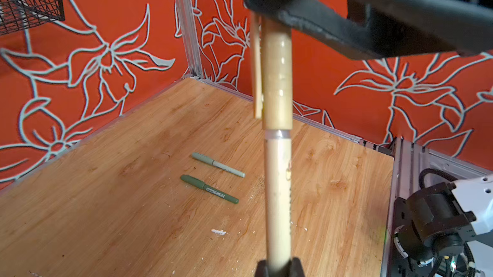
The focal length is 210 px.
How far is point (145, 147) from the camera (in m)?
0.530
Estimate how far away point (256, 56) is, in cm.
7.4
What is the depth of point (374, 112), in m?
0.625
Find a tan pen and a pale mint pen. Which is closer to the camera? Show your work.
Tan pen: at (273, 99), depth: about 7.5 cm
Pale mint pen: at (199, 157), depth: about 51.6 cm
Depths: 7.5 < 51.6
Answer: tan pen
